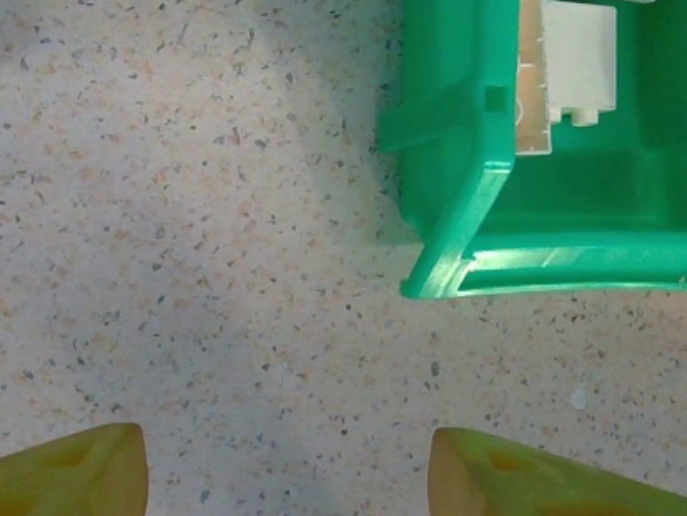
> Estimate the real-world distance between the spot at (250, 275) and the spot at (132, 387). Report lengths in cm.
approx. 5.5 cm
> Out of the spot at (80, 506) and the spot at (281, 258), which is closer in?
the spot at (80, 506)
> Tell me how far into the scene the spot at (607, 441) sits, measured from the camera. Report lengths in cm.
approx. 27.3 cm
